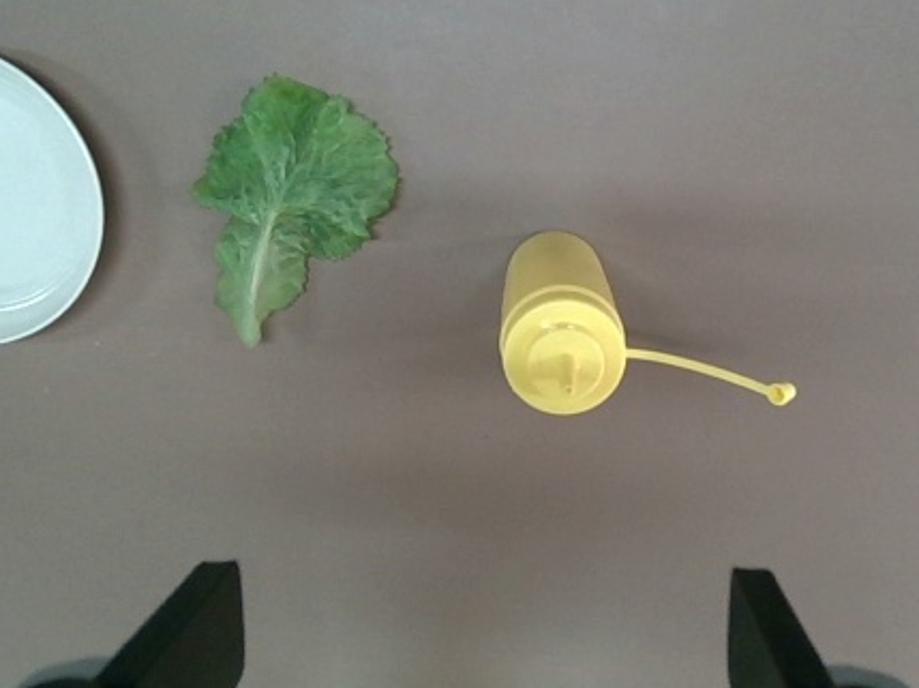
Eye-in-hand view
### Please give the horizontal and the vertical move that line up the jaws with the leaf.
Left: 14.5 cm / up: 9.1 cm.

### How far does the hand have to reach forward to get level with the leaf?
38.6 cm.

